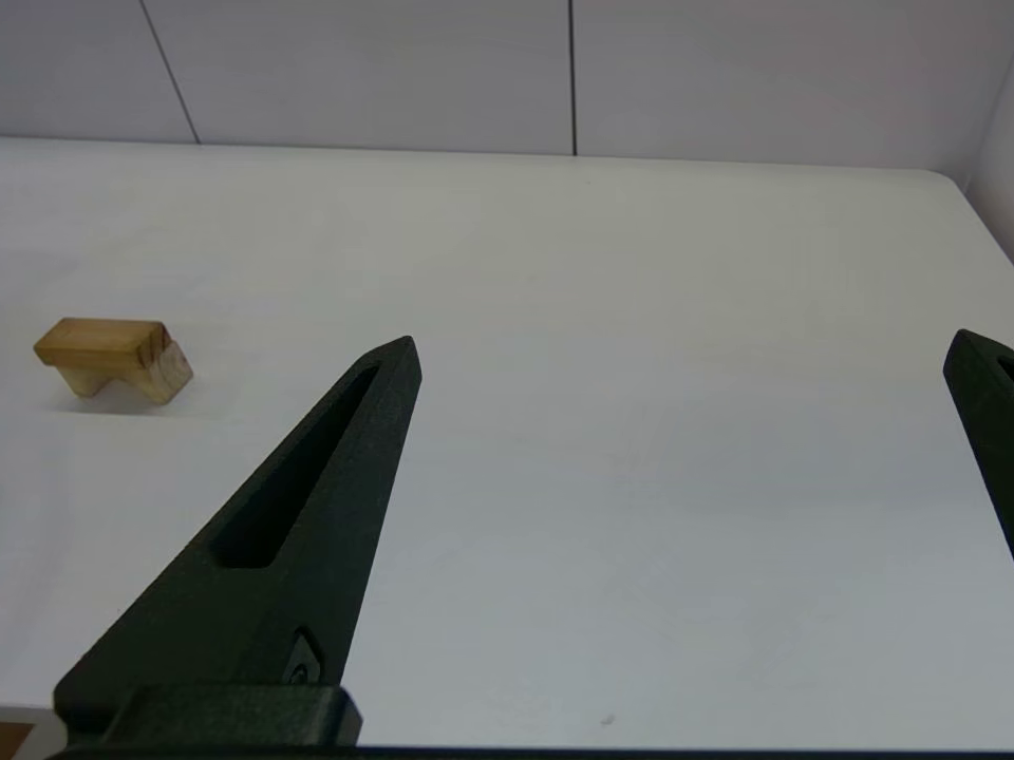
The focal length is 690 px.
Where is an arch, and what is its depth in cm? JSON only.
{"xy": [115, 357], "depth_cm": 37.8}
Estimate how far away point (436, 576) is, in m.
0.321
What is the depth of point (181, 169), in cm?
65.6
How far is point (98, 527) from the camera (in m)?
0.336
